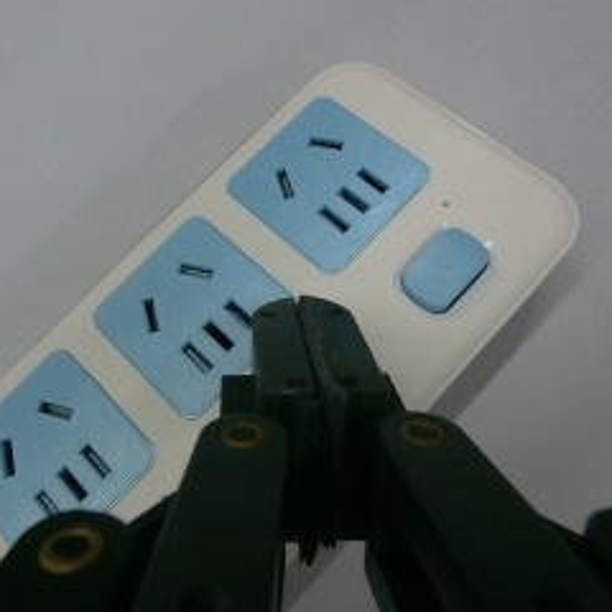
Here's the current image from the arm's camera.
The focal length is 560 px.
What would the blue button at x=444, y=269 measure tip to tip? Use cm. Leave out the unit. 1.9
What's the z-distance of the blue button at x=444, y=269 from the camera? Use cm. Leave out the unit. 11.6
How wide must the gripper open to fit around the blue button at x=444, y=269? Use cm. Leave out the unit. 1.3
